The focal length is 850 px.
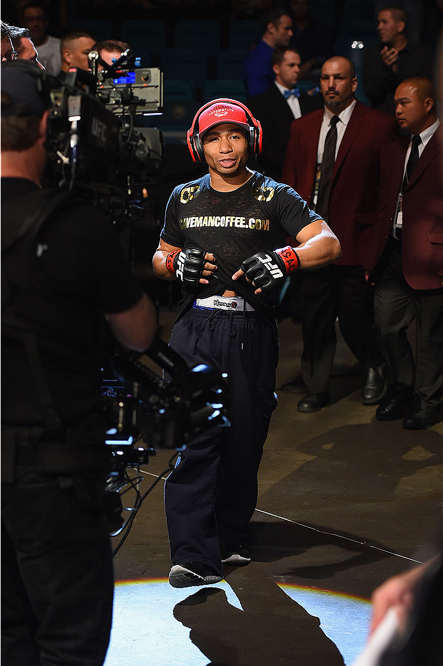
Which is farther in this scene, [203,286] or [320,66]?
[320,66]

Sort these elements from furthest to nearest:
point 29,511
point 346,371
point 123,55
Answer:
point 346,371, point 123,55, point 29,511

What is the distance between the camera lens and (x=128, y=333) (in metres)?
2.19

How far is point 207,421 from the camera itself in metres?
2.36

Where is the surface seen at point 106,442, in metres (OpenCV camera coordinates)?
(-0.30, 0.29, 2.24)

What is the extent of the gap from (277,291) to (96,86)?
1.35m

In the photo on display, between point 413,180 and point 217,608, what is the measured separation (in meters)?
3.19

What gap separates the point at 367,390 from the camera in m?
6.20

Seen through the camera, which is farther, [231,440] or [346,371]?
[346,371]

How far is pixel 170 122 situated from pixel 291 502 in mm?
5861

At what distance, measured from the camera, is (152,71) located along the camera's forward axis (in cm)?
319

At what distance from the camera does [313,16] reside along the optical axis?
10.8 meters

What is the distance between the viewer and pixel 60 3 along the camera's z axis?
10.5 meters

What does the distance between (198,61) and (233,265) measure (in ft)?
24.7

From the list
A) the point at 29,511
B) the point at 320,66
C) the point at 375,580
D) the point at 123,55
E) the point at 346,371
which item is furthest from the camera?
the point at 320,66

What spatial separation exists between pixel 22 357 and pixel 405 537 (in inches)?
100

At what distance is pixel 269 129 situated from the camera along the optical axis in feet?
24.0

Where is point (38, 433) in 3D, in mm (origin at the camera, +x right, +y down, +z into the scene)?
(-436, 239, 2033)

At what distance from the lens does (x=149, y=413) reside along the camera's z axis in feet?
7.44

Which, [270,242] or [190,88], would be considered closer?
[270,242]

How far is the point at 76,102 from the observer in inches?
85.5

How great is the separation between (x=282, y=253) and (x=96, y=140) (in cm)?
138

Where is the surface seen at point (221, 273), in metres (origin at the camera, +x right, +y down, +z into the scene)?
(0.00, -0.25, 3.63)
